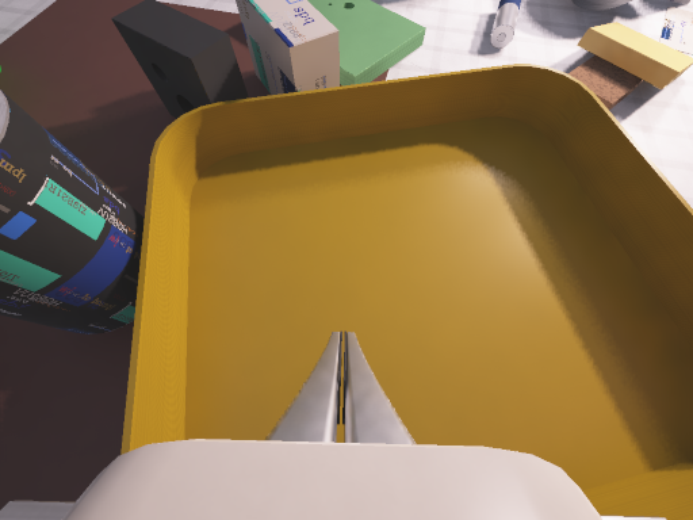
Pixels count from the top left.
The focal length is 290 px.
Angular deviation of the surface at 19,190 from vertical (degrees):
0°
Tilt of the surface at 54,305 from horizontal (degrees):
90°
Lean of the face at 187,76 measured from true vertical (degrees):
0°
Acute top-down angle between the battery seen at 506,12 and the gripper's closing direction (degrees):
71°
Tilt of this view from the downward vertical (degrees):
25°
